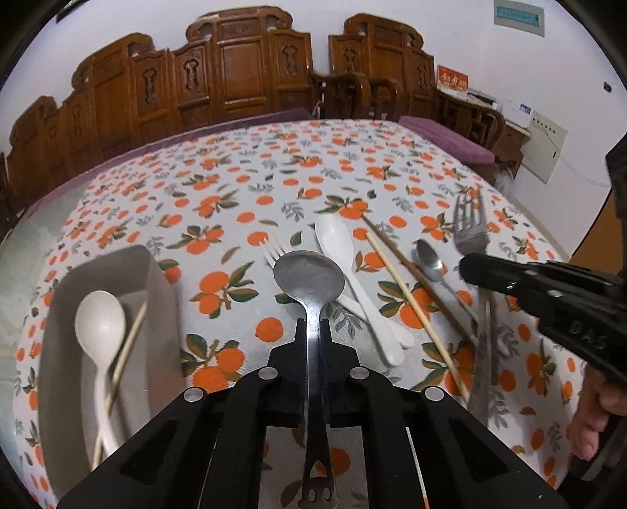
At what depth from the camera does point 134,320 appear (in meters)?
0.165

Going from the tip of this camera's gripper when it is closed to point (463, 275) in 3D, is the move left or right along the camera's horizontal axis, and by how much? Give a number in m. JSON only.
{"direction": "right", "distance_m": 0.095}

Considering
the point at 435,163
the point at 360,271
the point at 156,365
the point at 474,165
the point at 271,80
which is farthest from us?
the point at 271,80

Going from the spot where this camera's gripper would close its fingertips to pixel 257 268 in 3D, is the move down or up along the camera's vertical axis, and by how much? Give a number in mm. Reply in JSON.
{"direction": "up", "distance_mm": 33}

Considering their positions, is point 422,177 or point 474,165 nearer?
point 422,177

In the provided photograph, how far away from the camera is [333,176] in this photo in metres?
0.330

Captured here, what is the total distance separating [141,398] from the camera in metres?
0.124

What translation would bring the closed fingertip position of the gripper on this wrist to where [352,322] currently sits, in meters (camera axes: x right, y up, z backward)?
(0.031, -0.008, -0.049)

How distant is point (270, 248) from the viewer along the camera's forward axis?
23.0 cm

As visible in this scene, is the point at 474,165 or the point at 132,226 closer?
the point at 132,226

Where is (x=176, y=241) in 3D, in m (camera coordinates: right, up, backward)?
(-0.151, 0.027, -0.235)

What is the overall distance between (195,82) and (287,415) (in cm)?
129.1

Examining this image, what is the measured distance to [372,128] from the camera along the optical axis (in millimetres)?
523

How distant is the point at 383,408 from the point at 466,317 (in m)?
0.166

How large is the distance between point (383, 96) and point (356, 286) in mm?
875

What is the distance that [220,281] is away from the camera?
20.2 cm

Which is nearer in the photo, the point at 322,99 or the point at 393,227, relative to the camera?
the point at 393,227

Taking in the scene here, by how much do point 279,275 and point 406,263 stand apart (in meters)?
0.131

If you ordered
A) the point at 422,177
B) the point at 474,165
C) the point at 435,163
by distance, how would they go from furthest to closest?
the point at 474,165, the point at 435,163, the point at 422,177

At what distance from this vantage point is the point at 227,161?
0.366 m

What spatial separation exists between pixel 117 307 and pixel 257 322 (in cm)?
12.8

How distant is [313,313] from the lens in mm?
132

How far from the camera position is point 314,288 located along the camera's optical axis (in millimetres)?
141

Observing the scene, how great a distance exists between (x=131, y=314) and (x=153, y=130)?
1.152 metres

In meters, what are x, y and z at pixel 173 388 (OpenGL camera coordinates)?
(-0.088, -0.076, -0.118)

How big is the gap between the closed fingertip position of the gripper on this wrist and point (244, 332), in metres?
0.067

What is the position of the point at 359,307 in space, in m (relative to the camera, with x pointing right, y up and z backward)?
(0.037, -0.033, -0.186)
